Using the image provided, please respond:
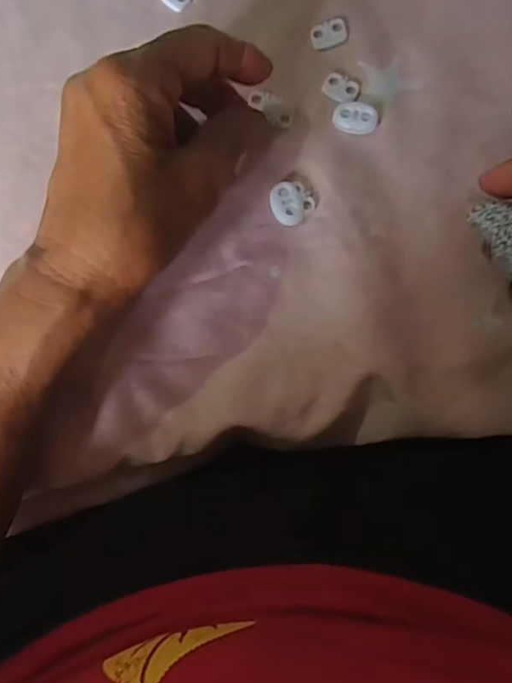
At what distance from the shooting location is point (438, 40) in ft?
0.937

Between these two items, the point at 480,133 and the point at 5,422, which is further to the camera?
the point at 480,133

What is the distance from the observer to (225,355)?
0.268 metres

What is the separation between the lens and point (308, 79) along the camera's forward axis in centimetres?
28.5

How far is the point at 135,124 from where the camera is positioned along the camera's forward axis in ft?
0.664

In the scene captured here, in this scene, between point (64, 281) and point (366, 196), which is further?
point (366, 196)

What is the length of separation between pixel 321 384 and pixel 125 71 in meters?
0.157

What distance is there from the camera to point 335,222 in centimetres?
27.1

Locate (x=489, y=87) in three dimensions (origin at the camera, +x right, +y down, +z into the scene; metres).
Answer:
(0.117, -0.127, 0.278)

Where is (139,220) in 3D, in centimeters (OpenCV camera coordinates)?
(-4.4, -4.6, 20.4)

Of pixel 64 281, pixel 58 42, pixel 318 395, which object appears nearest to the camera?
pixel 64 281

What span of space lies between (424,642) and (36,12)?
35.7cm

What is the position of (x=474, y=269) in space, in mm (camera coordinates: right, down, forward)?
(105, -35, 265)

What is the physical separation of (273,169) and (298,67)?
56 mm

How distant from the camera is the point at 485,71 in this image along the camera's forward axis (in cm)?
27.9

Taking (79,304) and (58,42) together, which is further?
(58,42)

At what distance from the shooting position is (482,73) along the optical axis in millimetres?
279

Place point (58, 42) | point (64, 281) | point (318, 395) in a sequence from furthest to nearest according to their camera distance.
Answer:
point (58, 42) → point (318, 395) → point (64, 281)

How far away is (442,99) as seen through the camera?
10.98 inches

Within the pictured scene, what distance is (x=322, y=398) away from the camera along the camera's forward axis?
261mm

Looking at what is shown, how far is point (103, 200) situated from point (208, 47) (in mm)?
80

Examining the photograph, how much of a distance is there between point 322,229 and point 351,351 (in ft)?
0.209

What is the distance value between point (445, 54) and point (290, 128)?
0.088 metres
